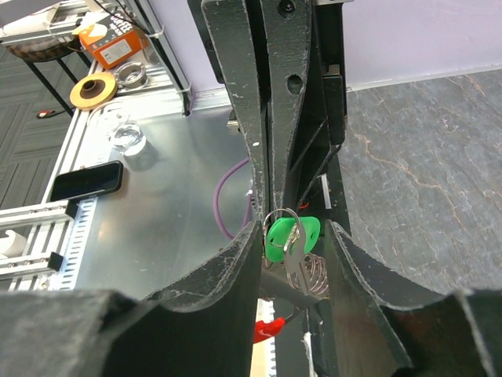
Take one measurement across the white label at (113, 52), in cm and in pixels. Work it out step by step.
Actual size ≈ 7.3 cm
Edge pixels: (104, 58), (128, 43)
Size in the image = √((128 − 104)² + (58 − 43)²) = 28 px
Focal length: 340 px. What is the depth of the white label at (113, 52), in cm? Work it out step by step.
Depth = focal length × actual size / size in the image = 340 × 7.3 / 28 = 88.6 cm
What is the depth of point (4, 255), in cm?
63.3
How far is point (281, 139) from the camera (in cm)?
16.2
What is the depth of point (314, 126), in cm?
19.2
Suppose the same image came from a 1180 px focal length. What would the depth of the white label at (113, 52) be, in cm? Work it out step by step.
Depth = focal length × actual size / size in the image = 1180 × 7.3 / 28 = 307.6 cm
